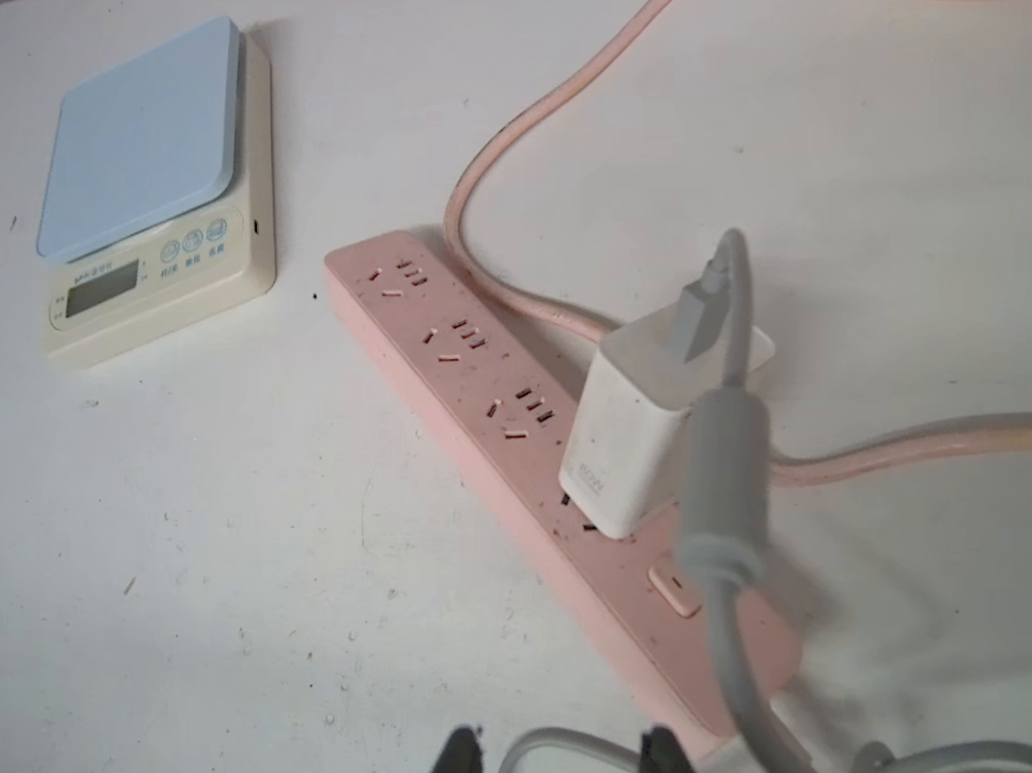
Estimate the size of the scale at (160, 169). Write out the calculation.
Actual size ≈ 17.0 cm
Edge pixels: (150, 51), (158, 337)
Apparent size = √((158 − 150)² + (337 − 51)²) = 286 px
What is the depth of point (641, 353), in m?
0.18
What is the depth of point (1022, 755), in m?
0.19
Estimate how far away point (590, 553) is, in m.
0.21
